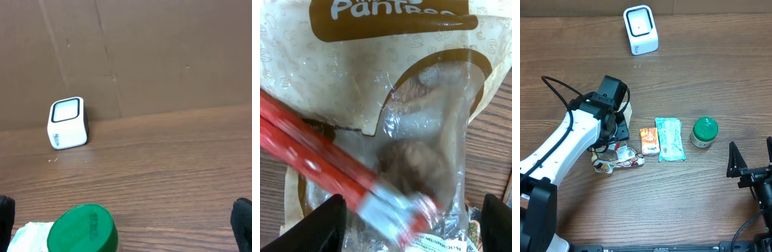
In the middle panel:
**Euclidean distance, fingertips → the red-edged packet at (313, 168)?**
5.3cm

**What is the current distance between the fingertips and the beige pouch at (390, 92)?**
5.2cm

